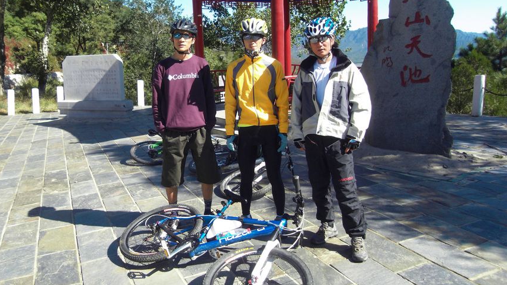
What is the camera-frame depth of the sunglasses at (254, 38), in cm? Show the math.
Edge pixels: (241, 37), (264, 37)
Actual size across the line of sight ≈ 18.9 cm
Size in pixels = 264 − 241 = 23 px
Focal length ≈ 410 px
Distance from the camera = focal length × actual size / size in pixels = 410 × 18.9 / 23 = 336.9 cm
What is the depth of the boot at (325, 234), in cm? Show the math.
Edge pixels: (310, 241), (335, 226)
Actual size across the line of sight ≈ 23.6 cm
Size in pixels = √((335 − 310)² + (241 − 226)²) = 29 px
Distance from the camera = focal length × actual size / size in pixels = 410 × 23.6 / 29 = 333.7 cm
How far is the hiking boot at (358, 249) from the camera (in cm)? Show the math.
Edge pixels: (357, 236), (360, 262)
Actual size across the line of sight ≈ 19.8 cm
Size in pixels = √((360 − 357)² + (262 − 236)²) = 26 px
Distance from the camera = focal length × actual size / size in pixels = 410 × 19.8 / 26 = 312.2 cm
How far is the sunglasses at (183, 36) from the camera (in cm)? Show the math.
Edge pixels: (172, 35), (195, 36)
Actual size across the line of sight ≈ 19.9 cm
Size in pixels = √((195 − 172)² + (36 − 35)²) = 23 px
Distance from the camera = focal length × actual size / size in pixels = 410 × 19.9 / 23 = 354.7 cm
